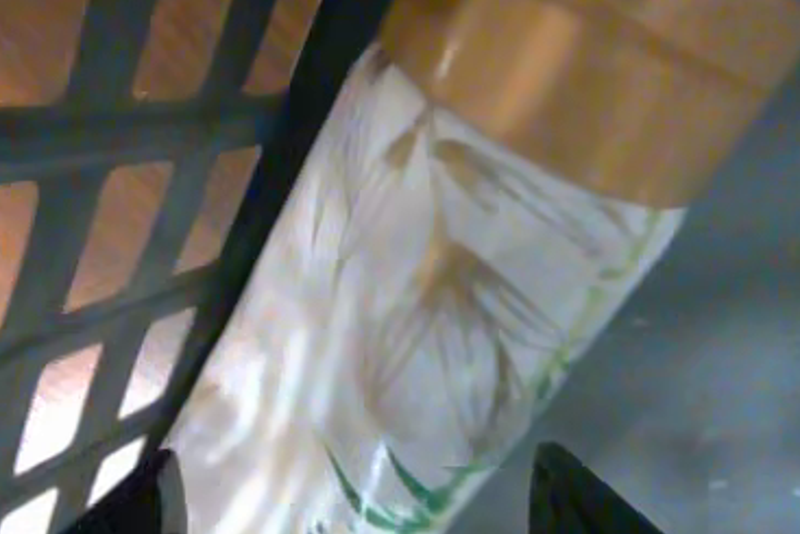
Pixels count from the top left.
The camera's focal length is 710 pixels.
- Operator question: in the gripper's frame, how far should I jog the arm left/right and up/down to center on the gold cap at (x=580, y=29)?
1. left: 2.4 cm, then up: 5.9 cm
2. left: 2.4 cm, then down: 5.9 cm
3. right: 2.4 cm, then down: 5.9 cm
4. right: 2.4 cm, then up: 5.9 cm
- 4
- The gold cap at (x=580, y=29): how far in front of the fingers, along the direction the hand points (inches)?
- 0.3 in
